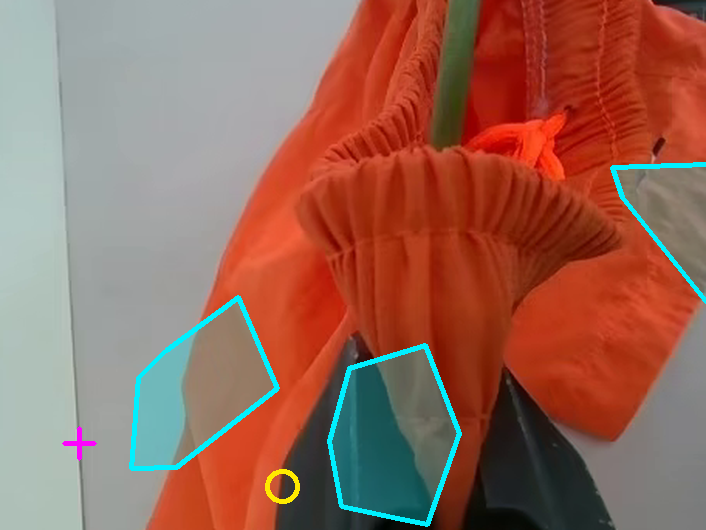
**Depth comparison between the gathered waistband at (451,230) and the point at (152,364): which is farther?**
point at (152,364)

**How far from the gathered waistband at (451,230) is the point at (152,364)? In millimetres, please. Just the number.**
297

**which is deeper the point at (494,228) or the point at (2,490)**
point at (2,490)

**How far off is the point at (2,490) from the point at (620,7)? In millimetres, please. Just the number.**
348

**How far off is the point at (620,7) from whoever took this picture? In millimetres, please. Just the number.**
115

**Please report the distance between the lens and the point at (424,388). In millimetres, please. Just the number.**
62

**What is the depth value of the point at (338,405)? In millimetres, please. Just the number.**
68

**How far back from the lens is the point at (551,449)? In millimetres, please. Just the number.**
64

